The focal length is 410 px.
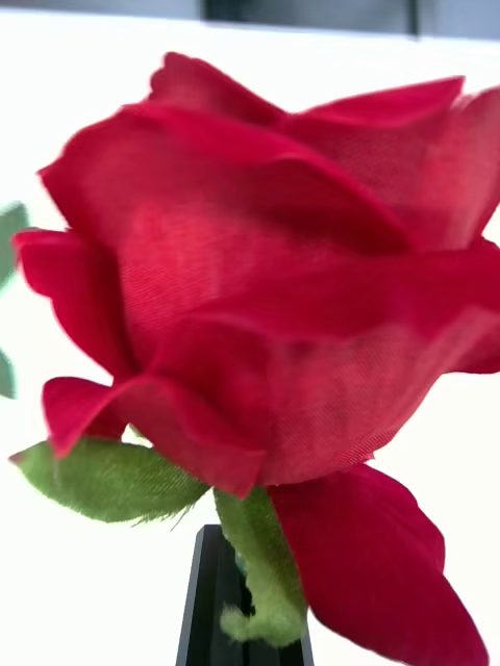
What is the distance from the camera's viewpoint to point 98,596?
10.61 inches

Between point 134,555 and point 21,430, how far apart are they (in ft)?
0.371

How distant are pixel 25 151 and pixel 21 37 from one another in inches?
3.21

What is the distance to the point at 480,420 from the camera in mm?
293

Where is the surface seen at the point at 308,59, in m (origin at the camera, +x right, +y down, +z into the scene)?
(0.045, -0.202, 0.297)

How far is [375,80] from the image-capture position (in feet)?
0.987

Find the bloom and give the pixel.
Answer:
[272,282]

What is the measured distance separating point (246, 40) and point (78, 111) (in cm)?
13.2

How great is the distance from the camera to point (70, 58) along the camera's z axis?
283mm

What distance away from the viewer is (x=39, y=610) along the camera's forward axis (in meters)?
0.266

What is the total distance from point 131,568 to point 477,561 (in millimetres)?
243

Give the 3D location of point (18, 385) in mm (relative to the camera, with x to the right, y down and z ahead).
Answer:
(-153, 35, 271)

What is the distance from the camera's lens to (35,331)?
274mm

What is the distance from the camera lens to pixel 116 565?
27.1 centimetres

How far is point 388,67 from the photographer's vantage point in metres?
0.303
